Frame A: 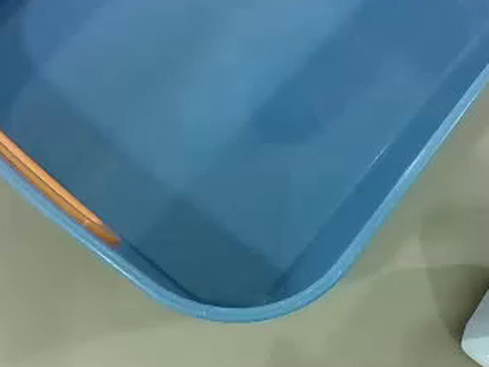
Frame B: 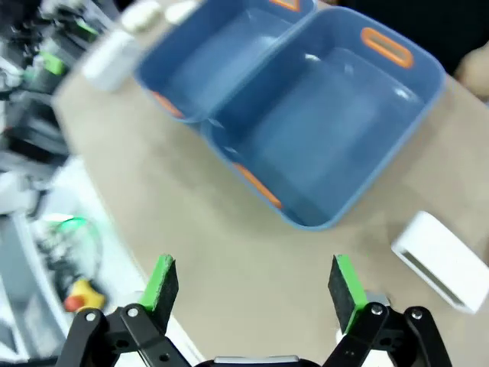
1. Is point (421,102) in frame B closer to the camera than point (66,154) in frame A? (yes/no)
No
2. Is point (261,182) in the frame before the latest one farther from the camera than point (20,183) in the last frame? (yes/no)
No
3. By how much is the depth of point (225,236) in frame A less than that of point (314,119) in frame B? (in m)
0.149
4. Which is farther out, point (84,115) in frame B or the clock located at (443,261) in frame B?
point (84,115) in frame B
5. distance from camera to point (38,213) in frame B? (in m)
0.642
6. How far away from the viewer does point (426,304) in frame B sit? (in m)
0.280
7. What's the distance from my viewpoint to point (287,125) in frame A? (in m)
0.257
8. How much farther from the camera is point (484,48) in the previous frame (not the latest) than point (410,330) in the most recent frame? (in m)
0.189
